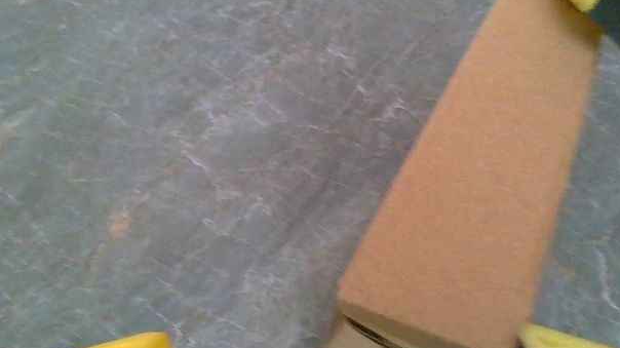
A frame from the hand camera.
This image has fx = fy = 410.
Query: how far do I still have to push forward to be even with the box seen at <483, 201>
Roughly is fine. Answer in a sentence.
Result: Looking down the gripper's axis, the fingertips are behind the box seen at <483, 201> by 18 millimeters.
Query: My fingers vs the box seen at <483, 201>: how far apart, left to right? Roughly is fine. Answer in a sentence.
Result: The left/right gap between the gripper fingers and the box seen at <483, 201> measures 37 millimeters right.
